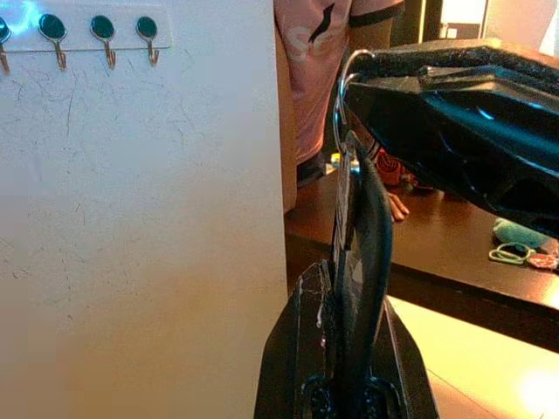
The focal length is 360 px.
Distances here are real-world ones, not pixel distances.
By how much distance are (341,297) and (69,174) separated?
13.98 inches

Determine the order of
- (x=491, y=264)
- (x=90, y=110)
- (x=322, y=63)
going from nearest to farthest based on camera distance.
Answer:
(x=90, y=110)
(x=491, y=264)
(x=322, y=63)

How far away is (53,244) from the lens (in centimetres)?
35.9

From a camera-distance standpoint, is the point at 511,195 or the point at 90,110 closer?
the point at 511,195

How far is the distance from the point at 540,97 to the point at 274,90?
427 millimetres

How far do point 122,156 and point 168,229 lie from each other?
105 millimetres

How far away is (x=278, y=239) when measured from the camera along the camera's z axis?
55.6 centimetres

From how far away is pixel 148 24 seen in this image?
34.6 centimetres

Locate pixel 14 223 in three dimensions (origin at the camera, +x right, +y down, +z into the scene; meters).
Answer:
(-0.259, 0.013, 0.331)

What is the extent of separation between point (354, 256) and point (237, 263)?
1.506ft

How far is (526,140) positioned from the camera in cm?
7.1

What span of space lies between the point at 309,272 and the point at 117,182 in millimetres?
346

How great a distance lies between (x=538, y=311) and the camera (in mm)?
467

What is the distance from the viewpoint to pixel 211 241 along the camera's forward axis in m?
0.480

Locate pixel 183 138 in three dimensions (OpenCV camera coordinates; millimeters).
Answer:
(-120, -82, 409)

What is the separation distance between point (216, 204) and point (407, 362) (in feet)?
1.360

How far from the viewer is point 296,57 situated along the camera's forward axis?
27.80 inches

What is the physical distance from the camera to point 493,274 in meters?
0.520

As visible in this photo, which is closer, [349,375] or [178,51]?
[349,375]

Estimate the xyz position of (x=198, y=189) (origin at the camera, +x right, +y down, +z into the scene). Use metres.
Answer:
(-0.111, -0.024, 0.443)

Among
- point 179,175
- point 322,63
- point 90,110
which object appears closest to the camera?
point 90,110

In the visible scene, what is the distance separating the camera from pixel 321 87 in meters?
0.790
